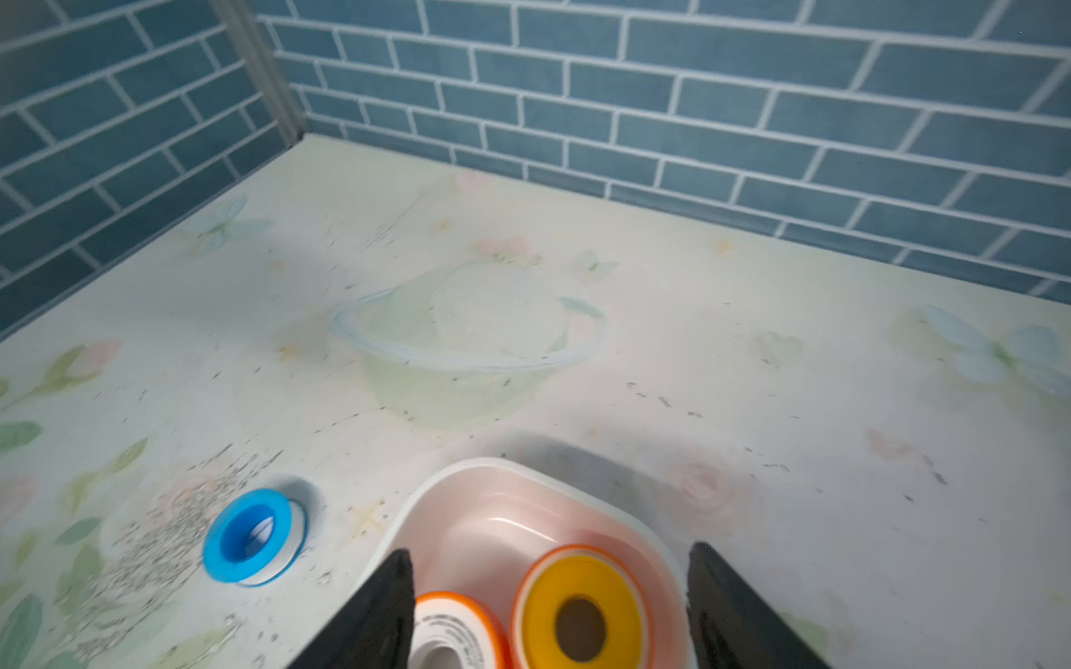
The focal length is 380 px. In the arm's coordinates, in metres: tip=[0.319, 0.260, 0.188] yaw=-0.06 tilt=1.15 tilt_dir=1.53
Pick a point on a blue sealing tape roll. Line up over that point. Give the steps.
Blue sealing tape roll: pixel (254, 542)
Going straight down, the gripper lands at: (553, 620)
Error right in the image ≈ -0.215 m
Error up in the image ≈ 0.048 m
Image right, in the arm's axes = (cos(yaw), sin(yaw)) = (cos(-0.06), sin(-0.06)) = (0.998, -0.060)
Image up, in the arm's axes = (-sin(yaw), cos(yaw)) = (0.060, 0.998)
Move = error right × image right + error up × image up = -0.215 × (0.998, -0.060) + 0.048 × (0.060, 0.998) = (-0.212, 0.061) m
New position = tip + move = (0.319, 0.260) + (-0.212, 0.061) = (0.107, 0.321) m
Length of the move = √((-0.212)² + 0.061²) = 0.221 m
Already lined up (within 0.02 m)? 0.221 ≥ 0.02, so no
